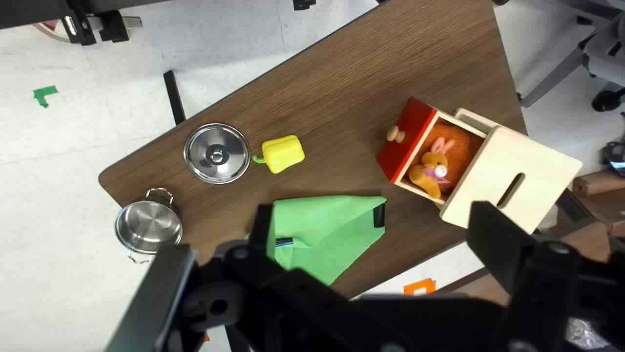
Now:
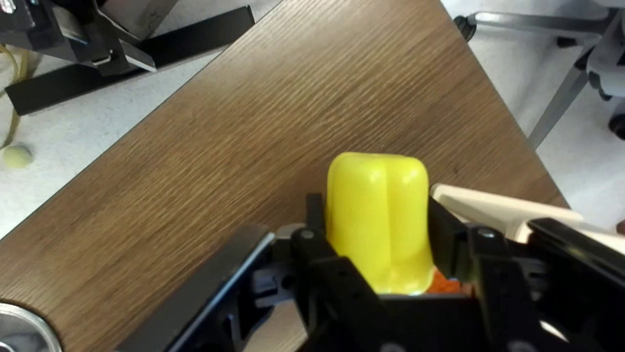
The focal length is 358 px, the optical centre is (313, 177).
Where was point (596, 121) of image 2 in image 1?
[585, 93]
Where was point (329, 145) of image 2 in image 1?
[409, 75]
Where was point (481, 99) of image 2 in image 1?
[497, 65]
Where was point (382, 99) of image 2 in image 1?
[444, 54]
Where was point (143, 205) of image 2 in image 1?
[307, 89]
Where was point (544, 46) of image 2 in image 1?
[565, 21]
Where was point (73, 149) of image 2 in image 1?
[167, 34]
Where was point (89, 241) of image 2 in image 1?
[276, 103]
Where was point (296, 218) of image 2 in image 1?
[382, 112]
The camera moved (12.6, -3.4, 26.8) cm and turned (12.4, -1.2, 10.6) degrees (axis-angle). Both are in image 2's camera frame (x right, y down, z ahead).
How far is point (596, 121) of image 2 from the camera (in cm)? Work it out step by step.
Same point in image 1: (585, 93)
Lens distortion: small
With the camera's turn undone = (585, 93) rotated by (-12.4, 1.2, -10.6) degrees = (573, 123)
Shift in x = 573 - 596 = -23 px
Pixels from centre = 573 - 313 = 260 px
Depth = (focal length * move right - pixels from centre * move ahead) / shift = (358 * 12.6 - 260 * 26.8) / (-23) = (4510.8 - 6968) / (-23) = -2457.2 / (-23) = 106.8 cm
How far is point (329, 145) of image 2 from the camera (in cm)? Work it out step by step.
Same point in image 1: (409, 75)
Lens distortion: small
With the camera's turn undone = (409, 75) rotated by (-12.4, 1.2, -10.6) degrees = (400, 139)
Shift in x = 400 - 329 = 71 px
Pixels from centre = 400 - 313 = 87 px
Depth = (focal length * move right - pixels from centre * move ahead) / shift = (358 * 12.6 - 87 * 26.8) / 71 = (4510.8 - 2331.6) / 71 = 2179.2 / 71 = 30.7 cm
